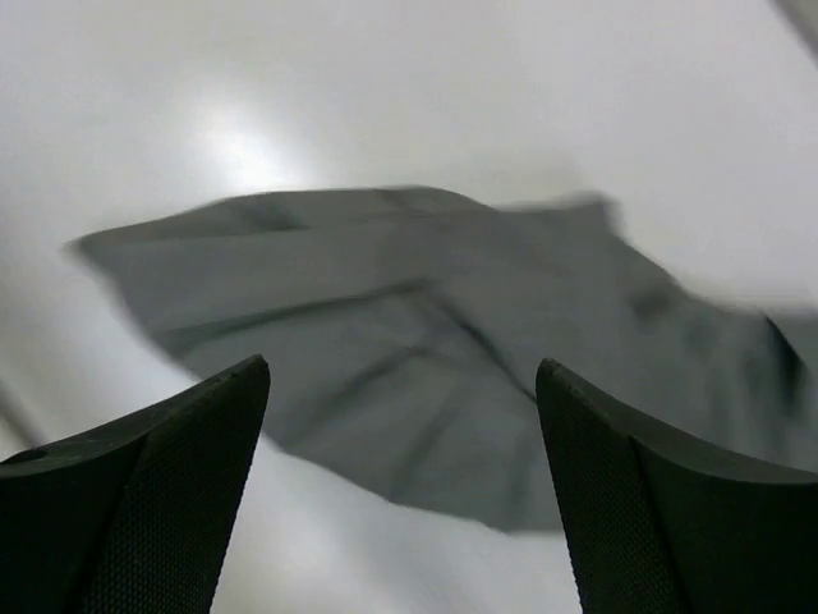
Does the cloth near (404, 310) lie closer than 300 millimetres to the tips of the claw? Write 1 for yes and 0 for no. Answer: 1
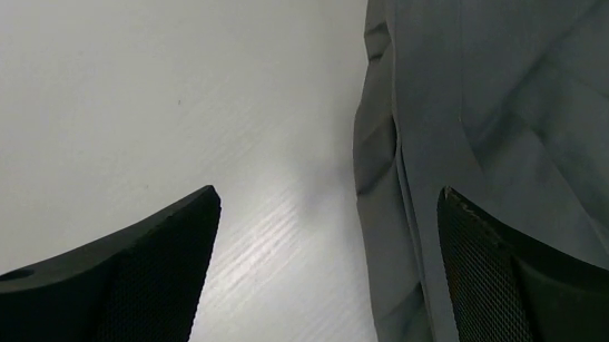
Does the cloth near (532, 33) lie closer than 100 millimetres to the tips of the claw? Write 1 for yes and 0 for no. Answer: 0
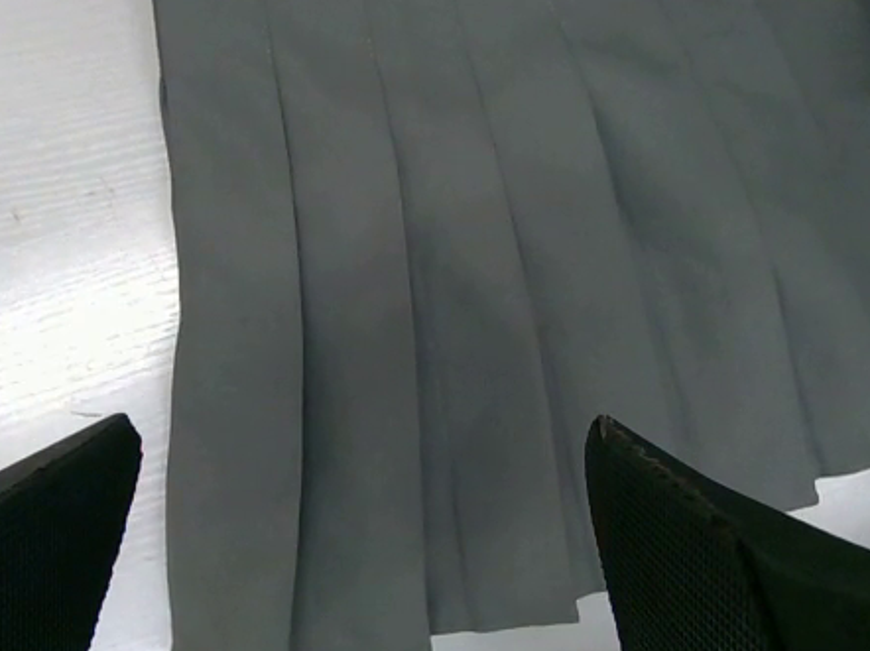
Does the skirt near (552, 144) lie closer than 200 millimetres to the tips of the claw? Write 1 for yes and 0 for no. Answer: 0
